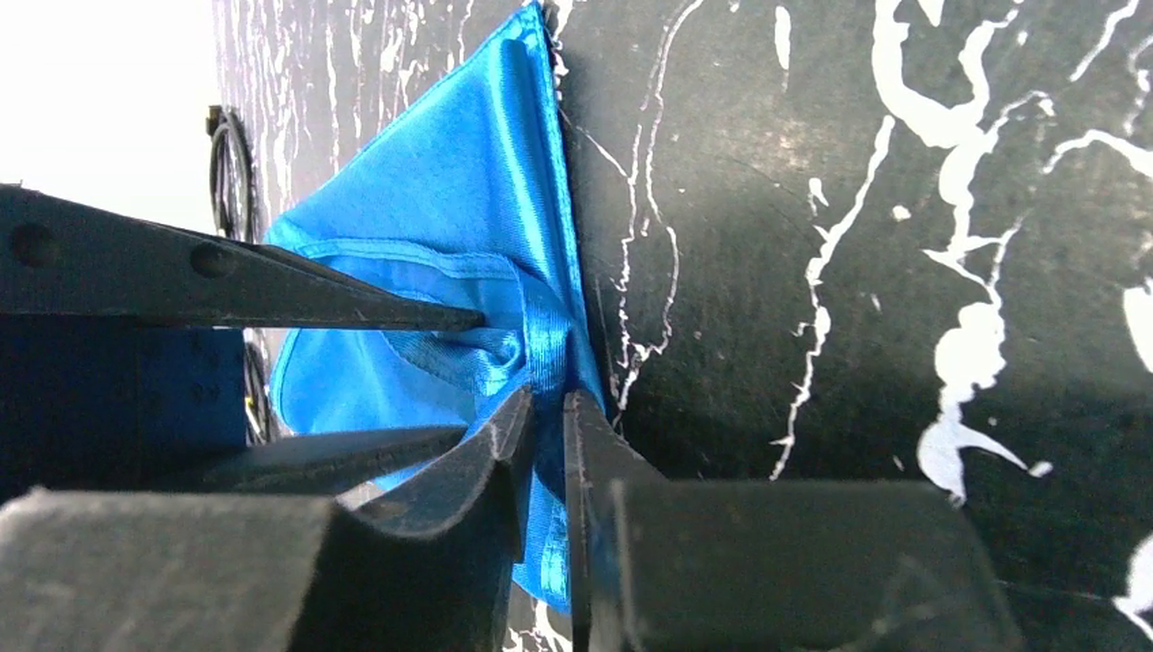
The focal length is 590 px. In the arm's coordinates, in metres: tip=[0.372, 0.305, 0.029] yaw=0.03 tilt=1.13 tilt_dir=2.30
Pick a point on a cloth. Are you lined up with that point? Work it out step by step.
Cloth: at (438, 220)
Spot straight below the gripper: (546, 401)
Gap right in the image: about -0.062 m
Gap up in the image: about 0.050 m
Image right, in the arm's axes = (cos(yaw), sin(yaw)) = (cos(0.03), sin(0.03)) = (1.000, 0.030)
Image up, in the arm's axes = (-sin(yaw), cos(yaw)) = (-0.030, 1.000)
Move = gap right * image right + gap up * image up = -0.062 * (1.000, 0.030) + 0.050 * (-0.030, 1.000) = (-0.064, 0.048) m
New position = tip + move = (0.372, 0.305) + (-0.064, 0.048) = (0.308, 0.353) m
Length of the move = sqrt((-0.064)^2 + 0.048^2) = 0.080 m
Lined up (within 0.02 m)? 0.080 >= 0.02, so no
